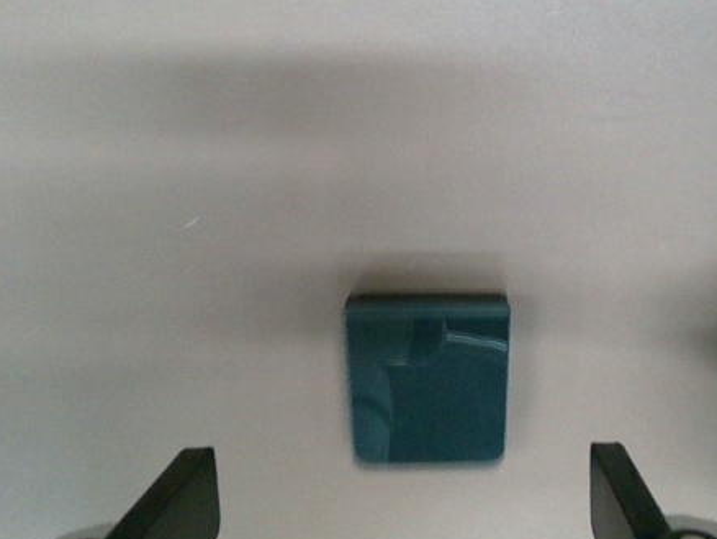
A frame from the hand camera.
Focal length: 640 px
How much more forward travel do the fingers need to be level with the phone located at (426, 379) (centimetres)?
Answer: Approximately 11.1 centimetres.
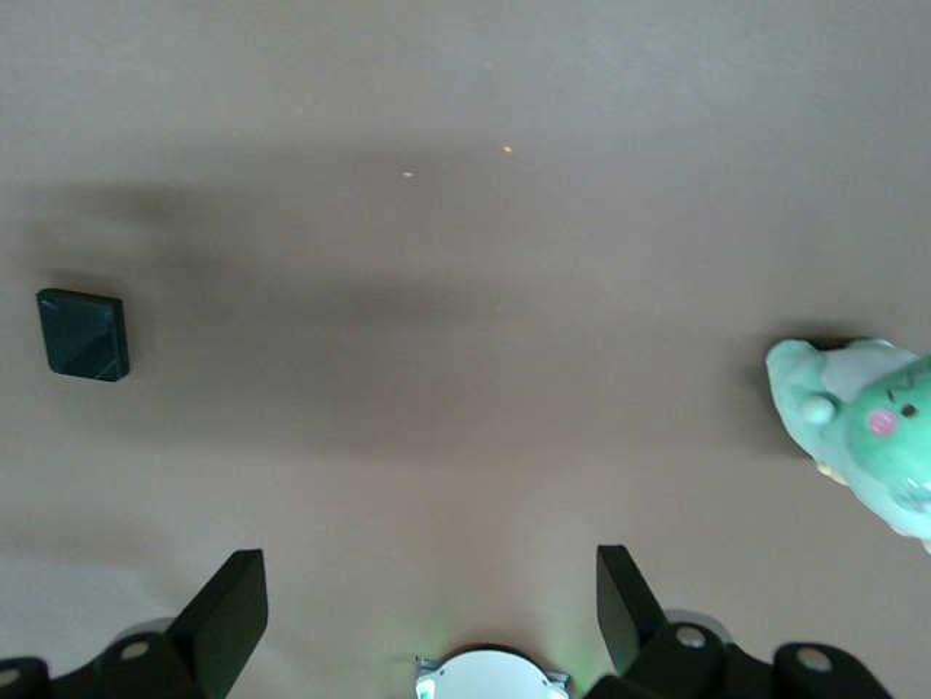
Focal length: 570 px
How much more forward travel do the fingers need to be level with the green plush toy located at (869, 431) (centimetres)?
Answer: Approximately 20.3 centimetres.
